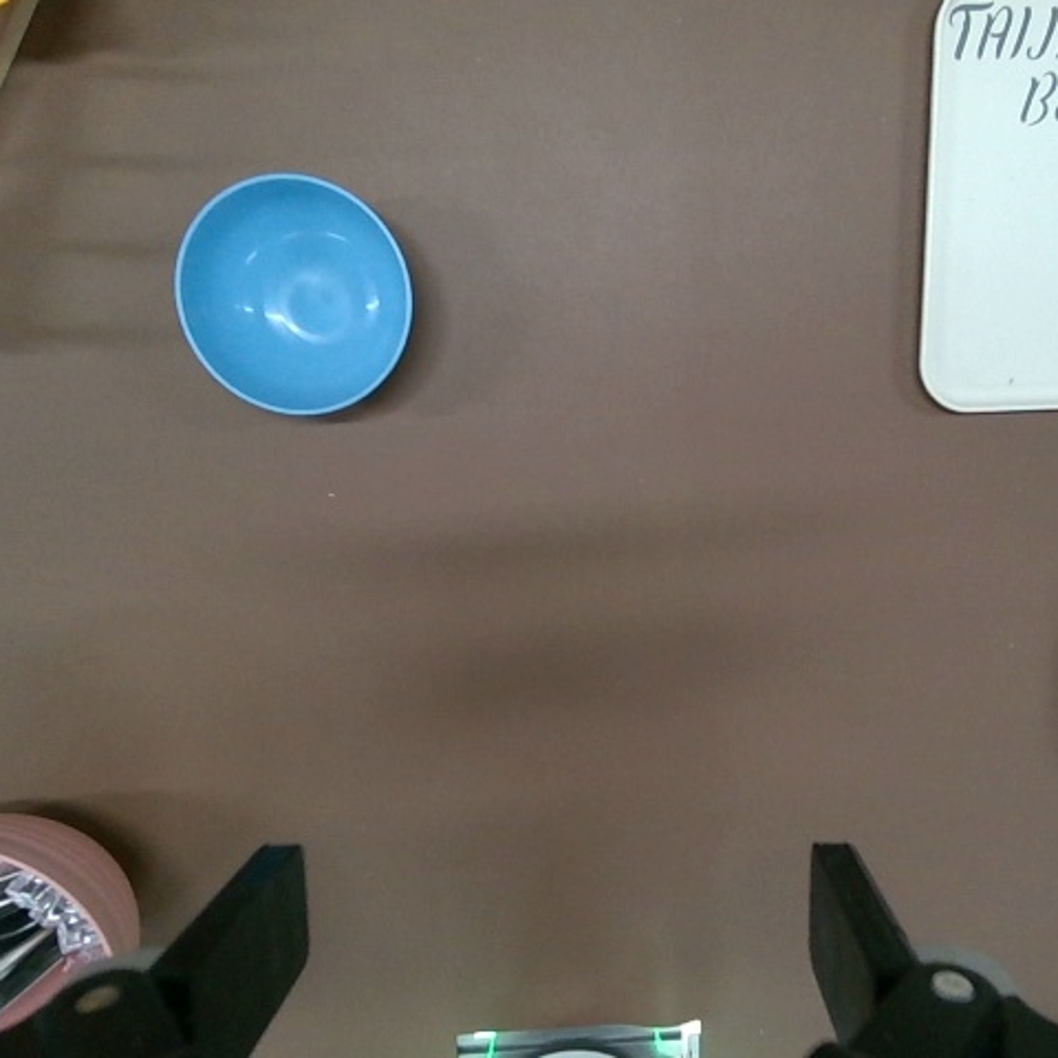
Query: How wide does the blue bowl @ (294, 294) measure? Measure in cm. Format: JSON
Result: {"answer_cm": 13.3}
